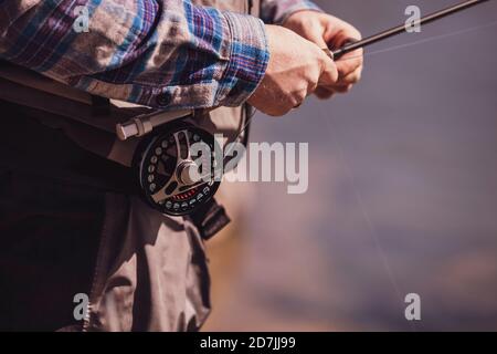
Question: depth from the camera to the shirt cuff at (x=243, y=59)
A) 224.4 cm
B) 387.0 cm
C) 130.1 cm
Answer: C

